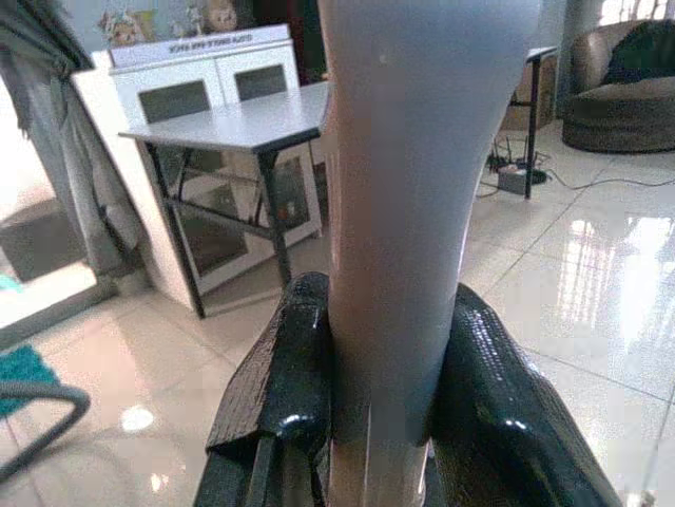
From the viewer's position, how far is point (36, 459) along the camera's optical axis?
1006 millimetres

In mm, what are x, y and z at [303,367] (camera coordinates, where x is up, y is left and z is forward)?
(-16, 5, 60)

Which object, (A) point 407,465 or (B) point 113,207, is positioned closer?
(A) point 407,465

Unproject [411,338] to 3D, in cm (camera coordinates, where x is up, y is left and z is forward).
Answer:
(-1.2, -1.0, 6.2)

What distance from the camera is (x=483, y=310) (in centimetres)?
7.5

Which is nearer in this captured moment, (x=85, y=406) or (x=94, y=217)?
(x=85, y=406)

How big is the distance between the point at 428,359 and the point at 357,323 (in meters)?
0.013

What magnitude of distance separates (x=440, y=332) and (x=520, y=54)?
0.040m

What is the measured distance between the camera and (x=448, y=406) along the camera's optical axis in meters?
0.066

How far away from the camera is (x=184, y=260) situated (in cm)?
133.5

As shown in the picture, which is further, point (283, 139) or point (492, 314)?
point (283, 139)

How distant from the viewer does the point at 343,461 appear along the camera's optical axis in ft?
0.260

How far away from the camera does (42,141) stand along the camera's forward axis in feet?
4.427

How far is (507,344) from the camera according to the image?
67mm

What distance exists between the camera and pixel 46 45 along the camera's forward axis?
123.3 cm

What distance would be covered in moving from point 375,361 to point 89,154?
1555 mm

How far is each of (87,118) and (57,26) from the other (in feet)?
0.836

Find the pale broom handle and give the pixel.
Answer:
(406, 157)
